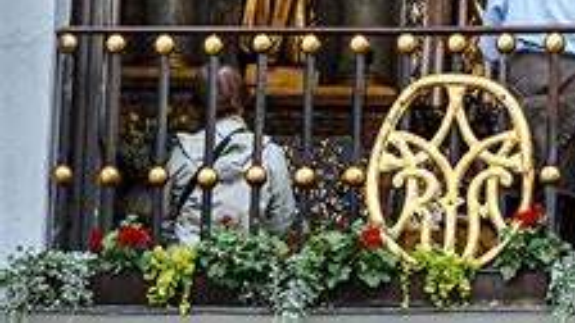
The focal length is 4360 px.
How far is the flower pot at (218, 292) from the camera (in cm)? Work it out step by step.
Endpoints: (190, 301), (239, 301)
Actual span ≈ 16.6 cm
Apparent span = 239 − 190 = 49 px
Depth = focal length × actual span / apparent span = 4360 × 16.6 / 49 = 1477.1 cm
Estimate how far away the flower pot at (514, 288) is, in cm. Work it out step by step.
Endpoints: (473, 288), (547, 288)
Actual span ≈ 25.2 cm
Apparent span = 547 − 473 = 74 px
Depth = focal length × actual span / apparent span = 4360 × 25.2 / 74 = 1484.8 cm
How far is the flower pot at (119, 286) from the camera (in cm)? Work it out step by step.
Endpoints: (91, 288), (147, 286)
Actual span ≈ 18.9 cm
Apparent span = √((147 − 91)² + (288 − 286)²) = 56 px
Depth = focal length × actual span / apparent span = 4360 × 18.9 / 56 = 1471.5 cm
